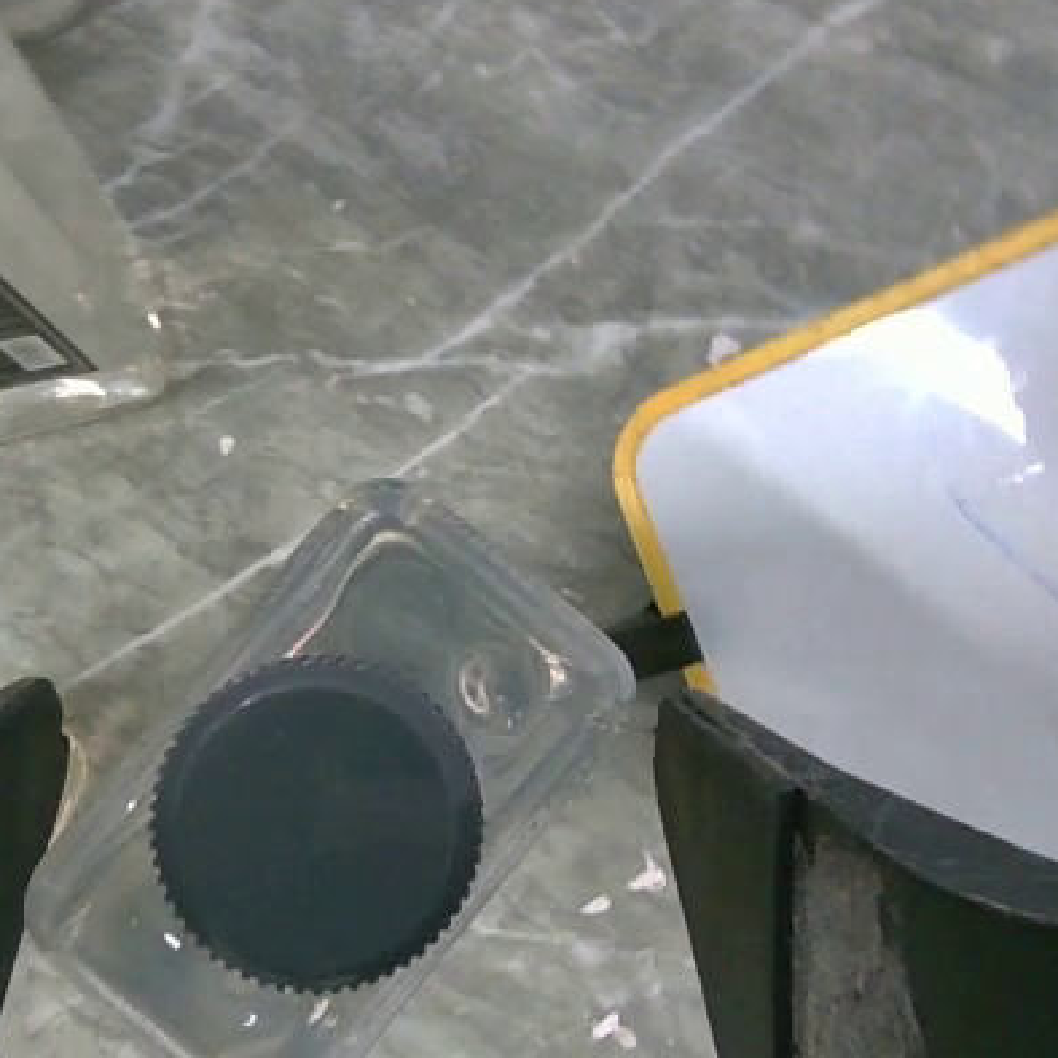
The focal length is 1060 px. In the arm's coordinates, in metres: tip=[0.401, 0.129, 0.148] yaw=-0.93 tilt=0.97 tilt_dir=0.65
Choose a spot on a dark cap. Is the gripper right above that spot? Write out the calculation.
Dark cap: pixel (320, 825)
Where the gripper would land: (376, 697)
Gap right in the picture ≈ -0.005 m
Gap up in the picture ≈ -0.013 m
Picture right, in the arm's axes = (cos(yaw), sin(yaw)) = (cos(-0.93), sin(-0.93)) = (0.598, -0.802)
Picture up, in the arm's axes = (-sin(yaw), cos(yaw)) = (0.802, 0.598)
Move = gap right × picture right + gap up × picture up = -0.005 × (0.598, -0.802) + (-0.013) × (0.802, 0.598) = (-0.013, -0.004) m
Target = tip + move = (0.401, 0.129) + (-0.013, -0.004) = (0.388, 0.125) m
Length of the move = √((-0.013)² + (-0.004)²) = 0.014 m
Lined up (within 0.02 m)? 0.014 < 0.02, so yes
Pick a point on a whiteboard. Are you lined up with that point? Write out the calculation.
Whiteboard: pixel (1027, 533)
Where the gripper would land: (376, 697)
Gap right in the picture ≈ 0.135 m
Gap up in the picture ≈ 0.033 m
Picture right, in the arm's axes = (cos(yaw), sin(yaw)) = (cos(-0.93), sin(-0.93)) = (0.598, -0.802)
Picture up, in the arm's axes = (-sin(yaw), cos(yaw)) = (0.802, 0.598)
Move = gap right × picture right + gap up × picture up = 0.135 × (0.598, -0.802) + 0.033 × (0.802, 0.598) = (0.107, -0.089) m
Target = tip + move = (0.401, 0.129) + (0.107, -0.089) = (0.508, 0.040) m
Length of the move = √(0.107² + (-0.089)²) = 0.139 m
Lined up (within 0.02 m)? 0.139 ≥ 0.02, so no
